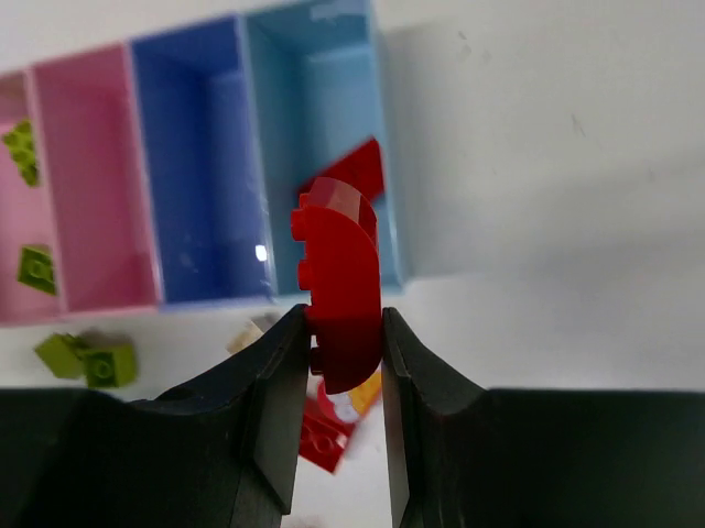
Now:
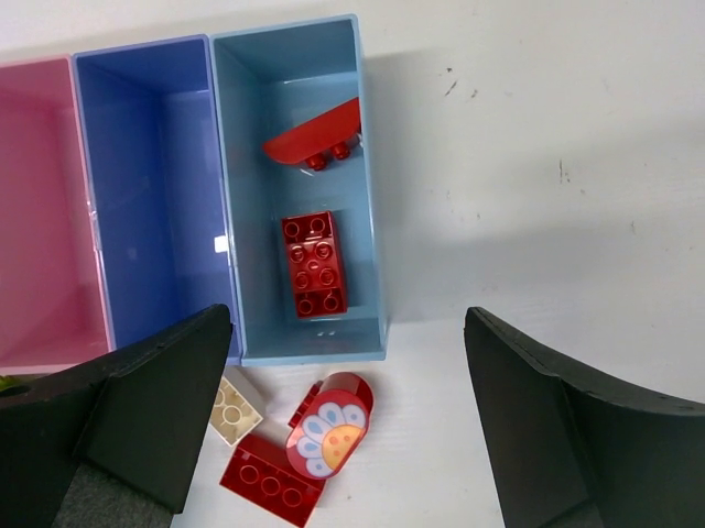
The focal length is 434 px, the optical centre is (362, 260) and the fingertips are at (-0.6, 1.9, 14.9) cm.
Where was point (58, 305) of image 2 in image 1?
[115, 270]
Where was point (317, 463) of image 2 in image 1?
[346, 409]
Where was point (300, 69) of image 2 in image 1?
[321, 43]
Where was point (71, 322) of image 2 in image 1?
[125, 286]
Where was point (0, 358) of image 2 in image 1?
[68, 309]
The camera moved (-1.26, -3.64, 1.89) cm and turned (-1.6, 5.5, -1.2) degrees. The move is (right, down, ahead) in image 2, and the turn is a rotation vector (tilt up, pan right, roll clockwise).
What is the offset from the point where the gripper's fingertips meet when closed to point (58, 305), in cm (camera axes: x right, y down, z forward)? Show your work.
Same point in image 1: (115, 270)
Lens distortion: small
Corrected for the turn = (115, 270) rotated by (1.6, -5.5, 1.2) degrees = (56, 252)
Parallax in y = 252 − 305 = -53 px
Pixels from centre = 252 − 260 = -8 px
Depth = (focal length × move down − pixels from centre × move ahead) ÷ parallax = (434 × (-3.64) − (-8) × 1.89) ÷ (-53) = (-1579.76 − (-15.12)) ÷ (-53) = -1564.64 ÷ (-53) = 29.5 cm
Right of the camera ≈ -21.0 cm
Down from the camera ≈ 3.1 cm
Offset = (right, down, depth) − fingertips = (-21.0, 3.1, 29.5) − (-0.6, 1.9, 14.9) = (-20.4, 1.2, 14.6) cm
Between the fingers? no
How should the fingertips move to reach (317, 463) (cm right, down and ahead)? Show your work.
Same point in image 1: (346, 409)
Lens distortion: small
Corrected for the turn = (346, 409) rotated by (1.6, -5.5, 1.2) degrees = (301, 396)
Parallax in y = 396 − 463 = -67 px
Pixels from centre = 396 − 260 = 136 px
Depth = (focal length × move down − pixels from centre × move ahead) ÷ parallax = (434 × (-3.64) − 136 × 1.89) ÷ (-67) = (-1579.76 − 257.04) ÷ (-67) = -1836.8 ÷ (-67) = 27.4 cm
Right of the camera = (x − centre x) × depth ÷ focal length = (317 − 362) × 27.4 ÷ 434 = -2.8 cm
Down from the camera = (y − centre y) × depth ÷ focal length = (463 − 260) × 27.4 ÷ 434 = 12.8 cm
Offset = (right, down, depth) − fingertips = (-2.8, 12.8, 27.4) − (-0.6, 1.9, 14.9) = (-2.2, 10.9, 12.5) cm
Between the fingers? no
